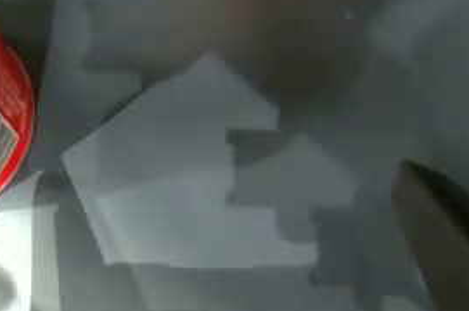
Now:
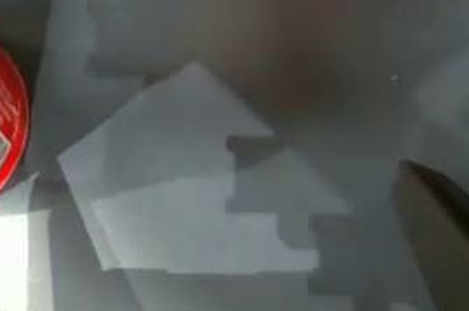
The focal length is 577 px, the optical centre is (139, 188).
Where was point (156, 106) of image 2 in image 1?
[160, 102]
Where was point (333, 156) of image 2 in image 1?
[331, 154]
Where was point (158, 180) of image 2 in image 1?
[161, 175]
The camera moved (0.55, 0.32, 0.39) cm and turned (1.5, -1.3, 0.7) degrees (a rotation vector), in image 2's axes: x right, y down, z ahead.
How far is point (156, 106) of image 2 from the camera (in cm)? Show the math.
In image 1: (160, 102)
Lens distortion: small
With the camera's turn undone = (160, 102) rotated by (-1.5, 1.3, -0.7) degrees = (172, 117)
Disparity in x = 172 - 156 = 16 px
Pixels from centre = 172 - 139 = 33 px
Depth = (focal length · move right - pixels from centre · move ahead) / disparity = (577 · 0.55 - 33 · 0.39) / 16 = (317.35 - 12.87) / 16 = 304.48 / 16 = 19.0 cm
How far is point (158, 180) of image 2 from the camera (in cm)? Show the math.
In image 1: (161, 175)
Lens distortion: small
With the camera's turn undone = (161, 175) rotated by (-1.5, 1.3, -0.7) degrees = (174, 190)
Disparity in x = 174 - 158 = 16 px
Pixels from centre = 174 - 139 = 35 px
Depth = (focal length · move right - pixels from centre · move ahead) / disparity = (577 · 0.55 - 35 · 0.39) / 16 = (317.35 - 13.65) / 16 = 303.7 / 16 = 19.0 cm
